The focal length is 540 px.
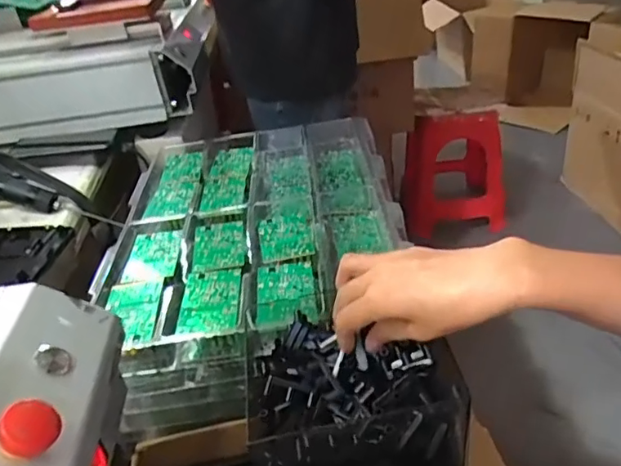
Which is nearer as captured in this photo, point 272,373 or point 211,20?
point 272,373

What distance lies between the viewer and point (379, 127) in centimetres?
167.9

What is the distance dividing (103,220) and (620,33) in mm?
2172

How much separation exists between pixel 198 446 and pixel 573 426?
1.05 metres

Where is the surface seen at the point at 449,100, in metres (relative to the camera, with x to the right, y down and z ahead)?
(0.440, -0.416, 1.682)

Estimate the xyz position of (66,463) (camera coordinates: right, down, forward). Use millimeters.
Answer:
(-131, 125, 301)

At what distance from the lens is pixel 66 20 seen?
911 mm

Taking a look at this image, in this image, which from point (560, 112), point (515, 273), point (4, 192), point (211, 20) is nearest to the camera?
point (515, 273)

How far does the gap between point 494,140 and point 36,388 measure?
1.61 m

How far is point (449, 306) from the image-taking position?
37.4 centimetres

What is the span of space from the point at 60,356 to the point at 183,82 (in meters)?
0.66

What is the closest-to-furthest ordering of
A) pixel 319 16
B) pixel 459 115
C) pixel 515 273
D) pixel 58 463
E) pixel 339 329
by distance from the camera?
1. pixel 58 463
2. pixel 515 273
3. pixel 339 329
4. pixel 319 16
5. pixel 459 115

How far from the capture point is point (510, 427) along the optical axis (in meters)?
1.30

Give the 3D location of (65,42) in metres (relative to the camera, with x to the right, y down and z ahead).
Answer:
(-0.412, -0.323, 0.940)

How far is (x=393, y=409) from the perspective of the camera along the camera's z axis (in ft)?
1.35

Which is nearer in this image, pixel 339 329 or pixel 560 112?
pixel 339 329

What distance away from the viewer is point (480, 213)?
5.941 feet

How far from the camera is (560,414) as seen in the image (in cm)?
127.8

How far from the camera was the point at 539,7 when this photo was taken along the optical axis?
2.09 m

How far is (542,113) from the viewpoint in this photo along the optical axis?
236.1 cm

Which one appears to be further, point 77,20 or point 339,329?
point 77,20

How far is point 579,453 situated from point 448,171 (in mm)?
1103

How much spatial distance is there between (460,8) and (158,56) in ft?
6.66
